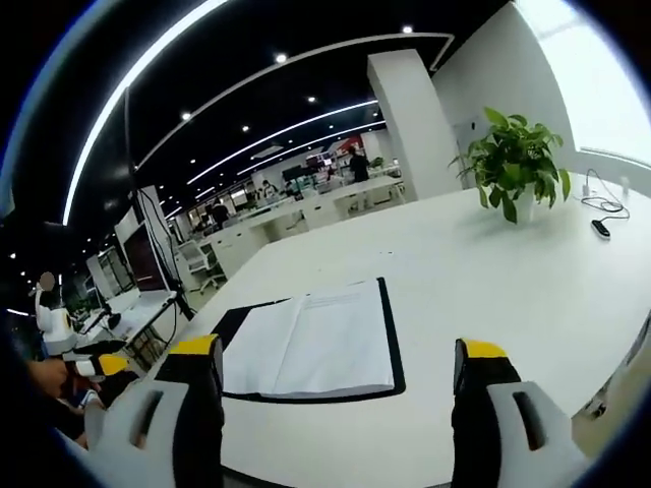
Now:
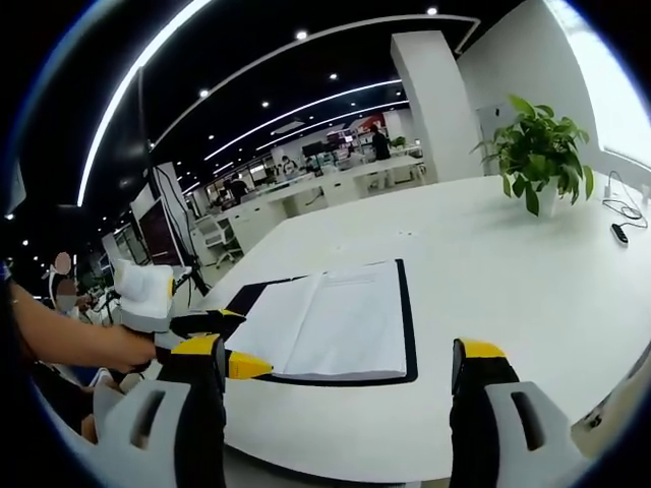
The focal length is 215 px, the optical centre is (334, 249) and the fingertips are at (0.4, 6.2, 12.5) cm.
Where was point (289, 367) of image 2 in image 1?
[277, 387]
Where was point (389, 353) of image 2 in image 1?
[376, 368]
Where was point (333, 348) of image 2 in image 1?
[320, 366]
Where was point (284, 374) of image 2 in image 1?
[272, 394]
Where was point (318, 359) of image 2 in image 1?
[306, 377]
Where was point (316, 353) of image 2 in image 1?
[304, 372]
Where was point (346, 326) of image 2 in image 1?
[331, 345]
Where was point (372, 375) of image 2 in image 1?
[360, 390]
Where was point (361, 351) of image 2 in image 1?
[348, 367]
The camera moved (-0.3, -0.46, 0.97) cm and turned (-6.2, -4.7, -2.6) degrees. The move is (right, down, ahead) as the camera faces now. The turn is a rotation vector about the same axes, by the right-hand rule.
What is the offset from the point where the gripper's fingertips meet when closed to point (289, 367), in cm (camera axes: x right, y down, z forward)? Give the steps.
Same point in image 1: (277, 387)
Lens distortion: too large to triangulate
Depth: about 30.1 cm
Right of the camera: about -7.2 cm
Down from the camera: about 18.9 cm
Offset = (right, down, depth) - fingertips = (-7.2, 18.9, 30.1) - (0.4, 6.2, 12.5) = (-7.6, 12.7, 17.6) cm
If I closed now, would that point be between the fingertips? no
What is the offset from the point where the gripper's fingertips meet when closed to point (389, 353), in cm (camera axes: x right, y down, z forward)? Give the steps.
Same point in image 1: (376, 368)
Lens distortion: too large to triangulate
Depth: about 26.9 cm
Right of the camera: about 7.8 cm
Down from the camera: about 14.7 cm
Offset = (right, down, depth) - fingertips = (7.8, 14.7, 26.9) - (0.4, 6.2, 12.5) = (7.4, 8.5, 14.4) cm
If I closed now, would that point be between the fingertips? no
